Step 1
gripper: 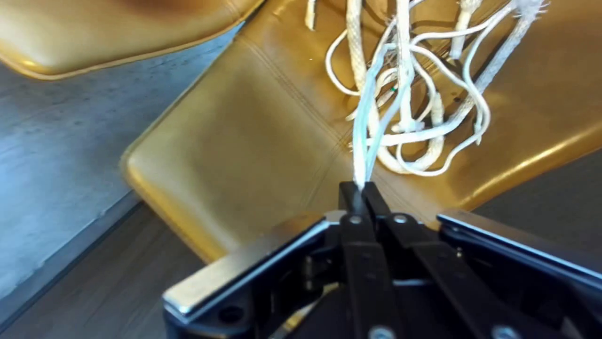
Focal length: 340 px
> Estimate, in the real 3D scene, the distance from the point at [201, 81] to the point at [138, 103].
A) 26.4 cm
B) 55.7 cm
A
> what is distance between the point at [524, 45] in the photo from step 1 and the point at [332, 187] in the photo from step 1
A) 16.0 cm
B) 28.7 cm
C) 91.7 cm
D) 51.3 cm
B
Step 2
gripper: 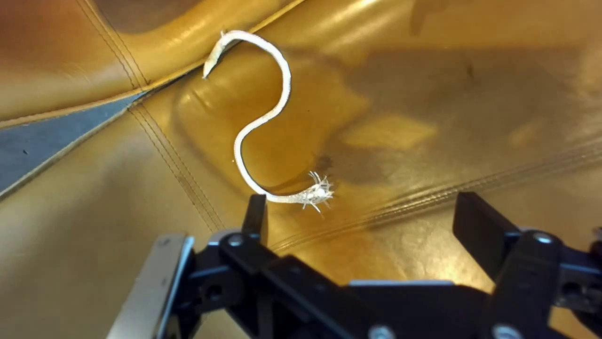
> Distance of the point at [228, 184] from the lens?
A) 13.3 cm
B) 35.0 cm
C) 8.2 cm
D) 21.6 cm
B
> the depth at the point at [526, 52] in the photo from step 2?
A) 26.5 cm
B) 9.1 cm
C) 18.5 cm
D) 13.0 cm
A
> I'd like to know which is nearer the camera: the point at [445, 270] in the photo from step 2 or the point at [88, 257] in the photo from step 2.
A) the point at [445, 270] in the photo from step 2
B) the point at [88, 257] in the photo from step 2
B
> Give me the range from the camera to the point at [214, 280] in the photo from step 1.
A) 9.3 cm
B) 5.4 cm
A
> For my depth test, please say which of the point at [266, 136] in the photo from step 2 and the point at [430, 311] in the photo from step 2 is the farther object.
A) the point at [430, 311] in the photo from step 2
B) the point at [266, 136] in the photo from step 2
B
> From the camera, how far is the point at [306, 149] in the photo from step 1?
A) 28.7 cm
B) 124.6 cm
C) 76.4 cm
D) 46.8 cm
D
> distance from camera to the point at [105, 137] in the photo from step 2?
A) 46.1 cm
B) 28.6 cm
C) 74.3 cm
B
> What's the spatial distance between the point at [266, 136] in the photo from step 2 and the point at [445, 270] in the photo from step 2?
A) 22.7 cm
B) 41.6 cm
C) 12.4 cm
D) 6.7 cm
A
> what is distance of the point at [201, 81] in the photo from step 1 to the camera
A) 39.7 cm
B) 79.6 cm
A
